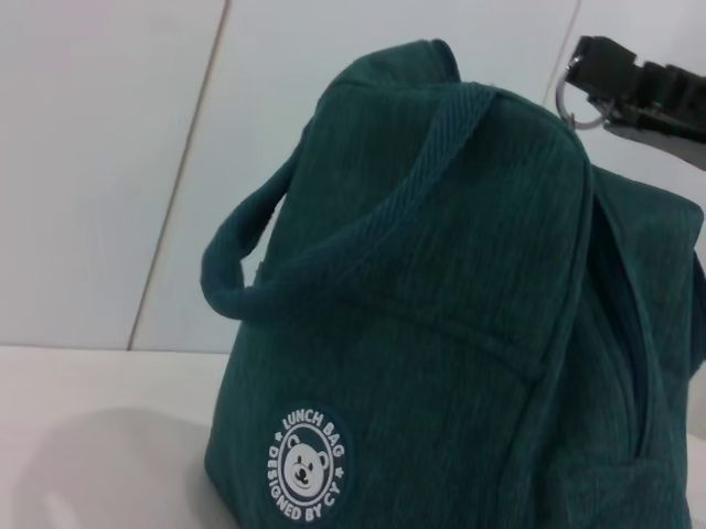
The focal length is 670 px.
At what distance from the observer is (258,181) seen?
1.611 ft

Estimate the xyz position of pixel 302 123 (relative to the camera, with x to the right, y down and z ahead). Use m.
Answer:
(-0.032, -0.107, 0.500)

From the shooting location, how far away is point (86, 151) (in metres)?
0.404

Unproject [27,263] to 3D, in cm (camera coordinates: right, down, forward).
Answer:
(-19.0, -0.2, 40.4)

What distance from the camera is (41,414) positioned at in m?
0.347

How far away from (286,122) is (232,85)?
53 millimetres

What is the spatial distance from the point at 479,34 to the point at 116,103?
1.092 ft

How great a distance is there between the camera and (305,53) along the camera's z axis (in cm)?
48.1

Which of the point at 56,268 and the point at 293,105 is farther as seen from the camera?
the point at 293,105

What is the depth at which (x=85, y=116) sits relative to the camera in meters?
0.397

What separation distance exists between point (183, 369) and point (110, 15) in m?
0.231

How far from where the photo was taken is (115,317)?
453 millimetres

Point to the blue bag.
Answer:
(441, 331)

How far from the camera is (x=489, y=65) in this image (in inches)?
24.21

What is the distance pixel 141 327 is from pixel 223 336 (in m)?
0.069

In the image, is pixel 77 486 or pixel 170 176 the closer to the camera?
pixel 77 486

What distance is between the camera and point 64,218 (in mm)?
409

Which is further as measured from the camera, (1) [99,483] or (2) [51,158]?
(2) [51,158]
